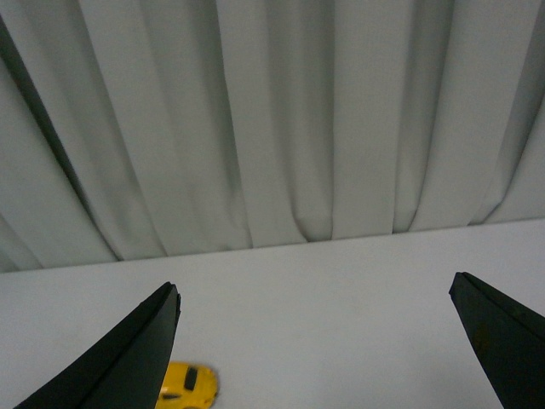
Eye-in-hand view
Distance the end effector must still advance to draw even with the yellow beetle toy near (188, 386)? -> 0.126 m
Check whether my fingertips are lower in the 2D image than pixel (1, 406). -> No
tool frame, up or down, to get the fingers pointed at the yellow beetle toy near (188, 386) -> Down
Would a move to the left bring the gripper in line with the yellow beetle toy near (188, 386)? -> Yes
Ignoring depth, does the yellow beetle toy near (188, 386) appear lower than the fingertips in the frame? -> Yes
